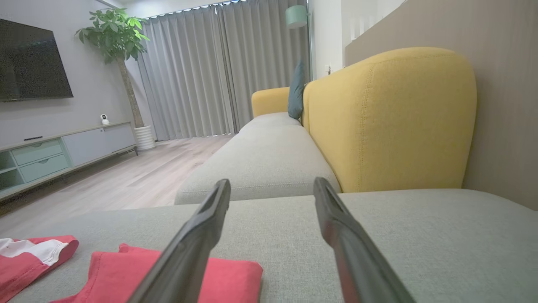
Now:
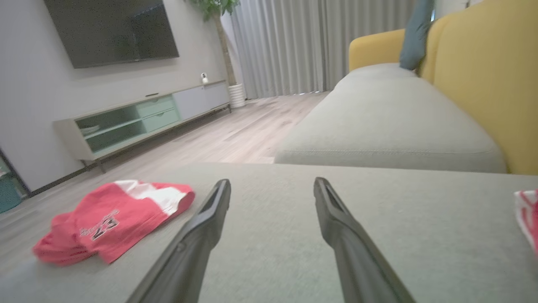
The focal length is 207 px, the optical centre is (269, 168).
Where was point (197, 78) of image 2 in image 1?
[96, 119]
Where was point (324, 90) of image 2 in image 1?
[235, 132]
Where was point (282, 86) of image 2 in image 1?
[195, 129]
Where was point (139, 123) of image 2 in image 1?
[14, 172]
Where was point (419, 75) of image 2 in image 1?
[302, 123]
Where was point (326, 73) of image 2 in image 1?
[235, 117]
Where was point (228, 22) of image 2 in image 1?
[134, 66]
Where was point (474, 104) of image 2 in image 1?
[325, 146]
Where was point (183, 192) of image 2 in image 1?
[65, 243]
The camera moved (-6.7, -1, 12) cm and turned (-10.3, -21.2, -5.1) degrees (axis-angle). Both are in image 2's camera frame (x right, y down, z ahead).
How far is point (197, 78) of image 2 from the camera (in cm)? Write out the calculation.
Match in image 1: (96, 119)
Lens distortion: small
Corrected for the turn = (96, 119) rotated by (10.3, 21.2, 5.1) degrees = (199, 81)
Disparity in y = 81 − 78 = 3 px, too small to triangulate
Depth by eye ≈ 300.7 cm
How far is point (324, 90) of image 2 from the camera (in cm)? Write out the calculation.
Match in image 1: (235, 132)
Lens distortion: small
Corrected for the turn = (235, 132) rotated by (10.3, 21.2, 5.1) degrees = (318, 91)
Disparity in x = 318 − 324 = -6 px, too small to triangulate
Depth by eye ≈ 349.7 cm
